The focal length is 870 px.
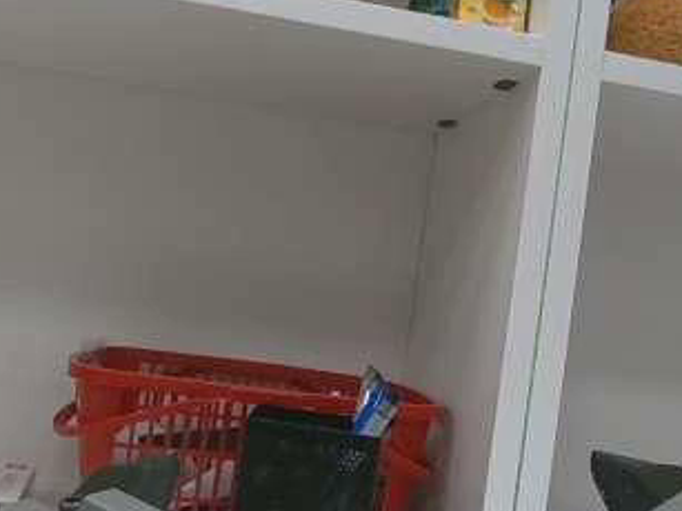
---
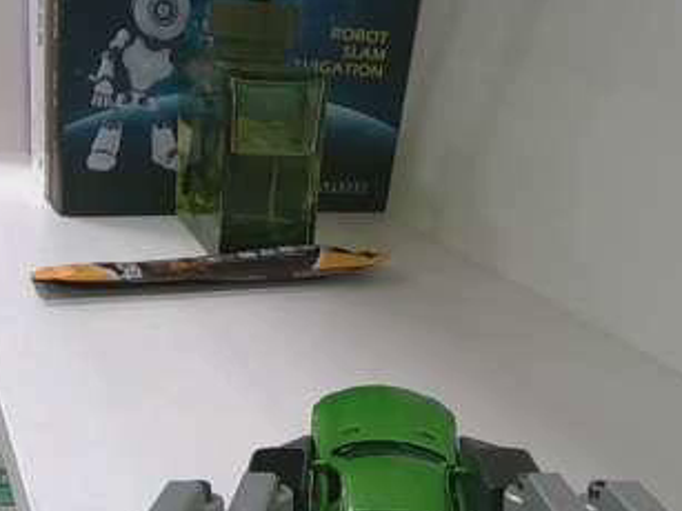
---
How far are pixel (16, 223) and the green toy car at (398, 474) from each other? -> Around 0.30 m.
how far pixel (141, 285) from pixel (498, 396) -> Around 0.16 m.
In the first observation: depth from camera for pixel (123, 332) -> Around 0.71 m.
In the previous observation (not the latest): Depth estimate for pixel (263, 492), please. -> Around 0.45 m.
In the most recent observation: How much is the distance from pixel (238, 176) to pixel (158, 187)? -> Around 0.09 m.
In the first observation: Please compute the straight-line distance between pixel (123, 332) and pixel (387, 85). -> Around 0.29 m.
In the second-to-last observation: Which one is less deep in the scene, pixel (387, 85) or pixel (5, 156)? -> Pixel (387, 85).
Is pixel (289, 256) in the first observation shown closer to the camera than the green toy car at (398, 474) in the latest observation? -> No.
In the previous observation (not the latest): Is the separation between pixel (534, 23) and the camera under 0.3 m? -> No.
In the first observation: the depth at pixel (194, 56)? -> Around 0.60 m.
